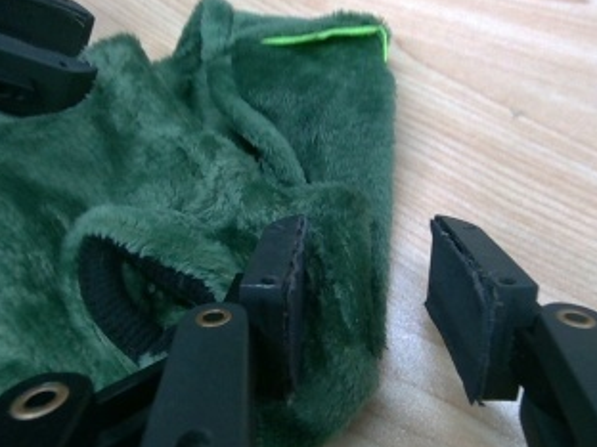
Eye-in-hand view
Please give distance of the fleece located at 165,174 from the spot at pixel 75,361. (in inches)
2.0 in
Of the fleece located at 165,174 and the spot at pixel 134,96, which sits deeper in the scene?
The spot at pixel 134,96
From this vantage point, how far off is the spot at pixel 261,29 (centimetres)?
14.6 cm
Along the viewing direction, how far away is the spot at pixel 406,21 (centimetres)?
16.8 cm
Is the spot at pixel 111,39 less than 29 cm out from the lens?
Yes
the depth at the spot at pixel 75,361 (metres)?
0.095 m
